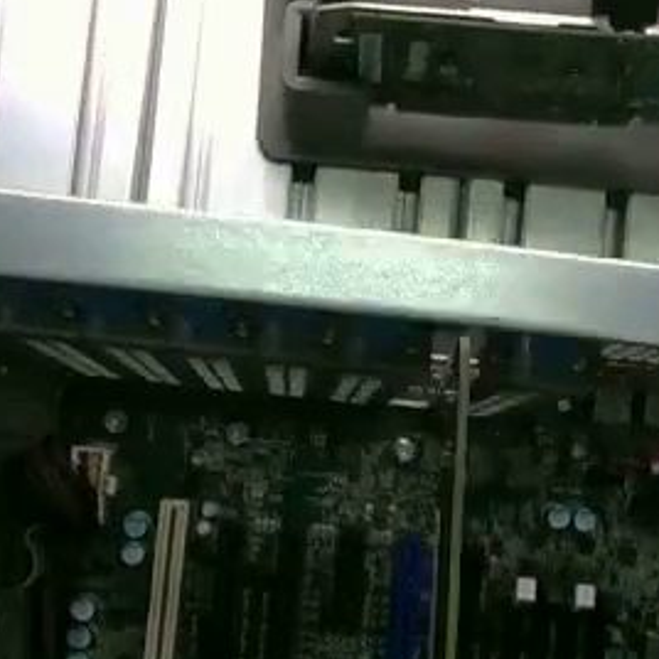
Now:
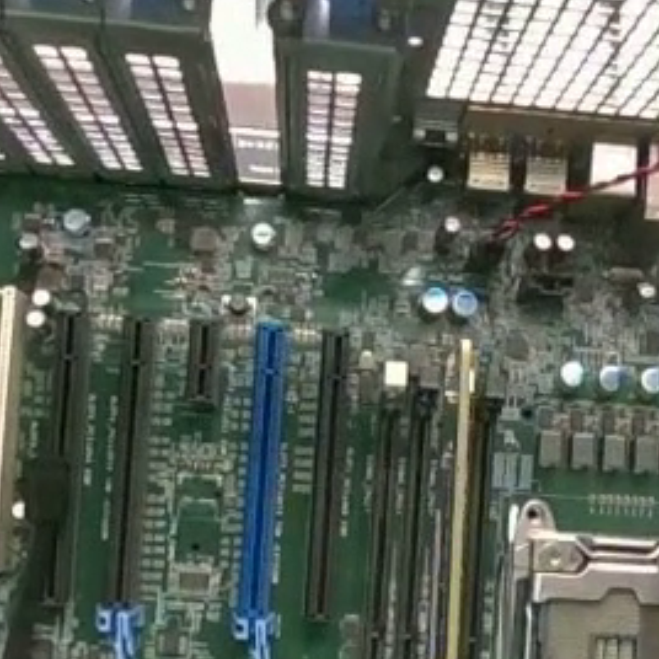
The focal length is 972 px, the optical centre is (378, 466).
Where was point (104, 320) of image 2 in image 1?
[260, 524]
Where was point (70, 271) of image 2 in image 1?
[230, 479]
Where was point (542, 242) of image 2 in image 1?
[656, 468]
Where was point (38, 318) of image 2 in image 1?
[205, 527]
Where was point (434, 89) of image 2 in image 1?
hidden
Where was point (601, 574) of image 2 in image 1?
out of view
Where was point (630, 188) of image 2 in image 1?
out of view
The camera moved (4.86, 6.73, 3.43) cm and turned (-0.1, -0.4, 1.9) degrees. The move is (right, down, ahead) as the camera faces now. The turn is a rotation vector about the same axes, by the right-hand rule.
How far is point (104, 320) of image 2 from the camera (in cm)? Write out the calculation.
Match in image 1: (260, 524)
Lens distortion: small
Without the rotation = (260, 524) rotated by (0.1, 0.4, -1.9) degrees = (269, 526)
Parallax in y = 526 - 320 = 206 px
Pixels from centre = 526 - 466 = 60 px
Depth = (focal length × move down - pixels from centre × move ahead) / parallax = (972 × 6.73 - 60 × 3.43) / 206 = (6541.56 - 205.8) / 206 = 6335.76 / 206 = 30.8 cm
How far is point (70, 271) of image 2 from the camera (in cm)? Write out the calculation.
Match in image 1: (230, 479)
Lens distortion: small
Without the rotation = (230, 479) rotated by (0.1, 0.4, -1.9) degrees = (237, 482)
Parallax in y = 482 - 271 = 211 px
Pixels from centre = 482 - 466 = 16 px
Depth = (focal length × move down - pixels from centre × move ahead) / parallax = (972 × 6.73 - 16 × 3.43) / 211 = (6541.56 - 54.88) / 211 = 6486.68 / 211 = 30.7 cm
